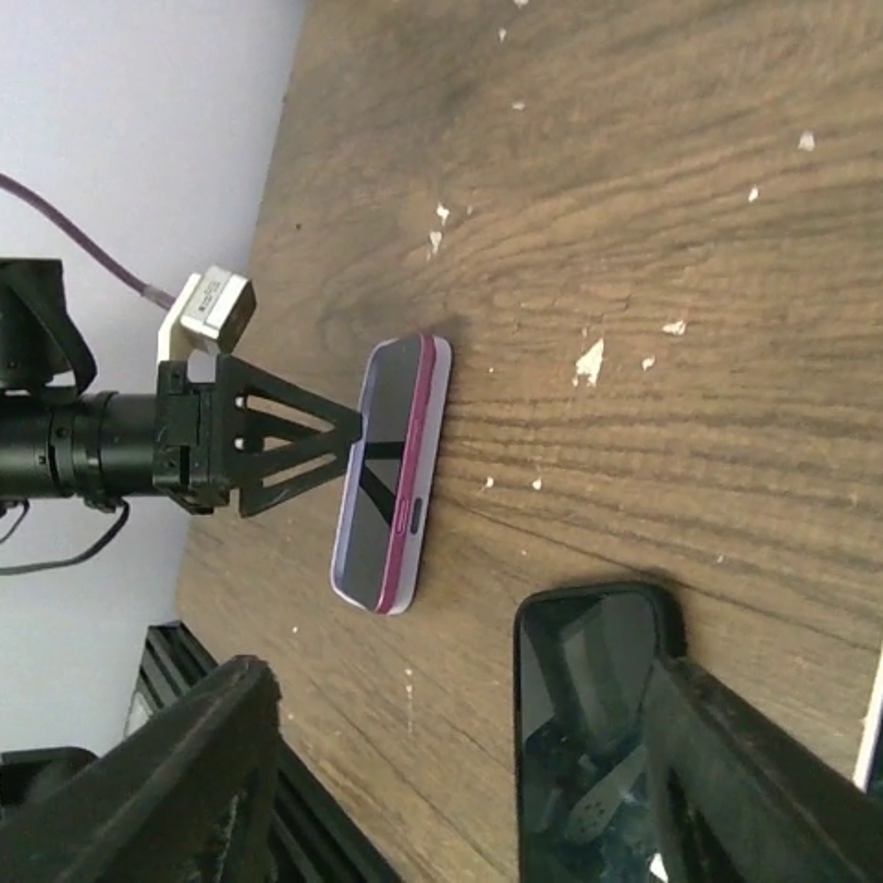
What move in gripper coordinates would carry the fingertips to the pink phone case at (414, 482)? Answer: Left: 2.3 cm, then down: 10.4 cm, then forward: 25.3 cm.
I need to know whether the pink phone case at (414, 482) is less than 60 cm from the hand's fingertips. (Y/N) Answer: Y.
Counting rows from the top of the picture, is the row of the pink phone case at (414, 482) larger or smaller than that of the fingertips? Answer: Smaller.
